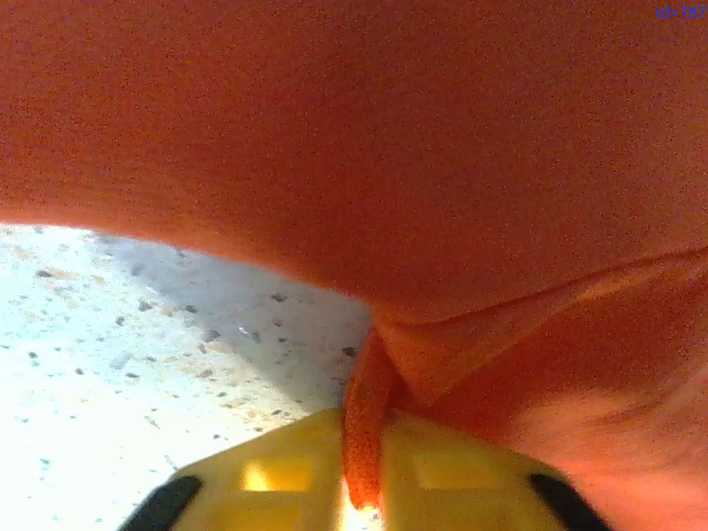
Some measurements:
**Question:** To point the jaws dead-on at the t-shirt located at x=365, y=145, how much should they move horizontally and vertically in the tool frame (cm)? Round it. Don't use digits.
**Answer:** right zero centimetres, up six centimetres

